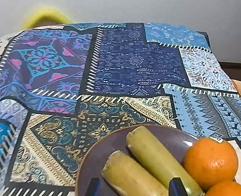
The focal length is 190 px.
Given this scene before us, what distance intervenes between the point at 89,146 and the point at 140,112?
107 mm

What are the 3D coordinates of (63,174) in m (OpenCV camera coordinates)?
(-0.069, 0.088, 0.204)

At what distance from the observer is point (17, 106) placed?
257mm

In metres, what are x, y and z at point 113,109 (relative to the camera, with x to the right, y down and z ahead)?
(-0.011, 0.019, 0.312)

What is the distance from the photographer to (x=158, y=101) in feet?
1.068

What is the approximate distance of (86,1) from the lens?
3.548ft

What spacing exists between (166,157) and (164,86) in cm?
18.9

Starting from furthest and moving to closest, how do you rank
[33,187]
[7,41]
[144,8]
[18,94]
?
[144,8], [7,41], [18,94], [33,187]

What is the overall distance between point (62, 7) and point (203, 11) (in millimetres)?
1055

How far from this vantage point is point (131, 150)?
0.217 meters

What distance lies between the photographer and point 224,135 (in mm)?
272

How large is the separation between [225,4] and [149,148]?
1644 millimetres

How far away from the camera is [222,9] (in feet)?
4.363

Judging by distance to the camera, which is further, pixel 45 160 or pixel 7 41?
pixel 7 41

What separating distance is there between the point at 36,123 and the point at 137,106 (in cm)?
16.8

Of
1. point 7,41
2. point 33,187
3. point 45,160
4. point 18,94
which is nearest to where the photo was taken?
point 33,187

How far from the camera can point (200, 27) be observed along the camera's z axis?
141.4cm

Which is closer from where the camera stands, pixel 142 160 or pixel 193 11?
pixel 142 160

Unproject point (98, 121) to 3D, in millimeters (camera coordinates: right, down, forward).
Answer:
(-33, 36, 283)

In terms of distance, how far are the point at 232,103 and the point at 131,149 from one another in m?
0.258

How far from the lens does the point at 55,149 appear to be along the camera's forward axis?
232 millimetres

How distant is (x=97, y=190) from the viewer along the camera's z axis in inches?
3.72

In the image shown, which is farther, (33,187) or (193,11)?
(193,11)
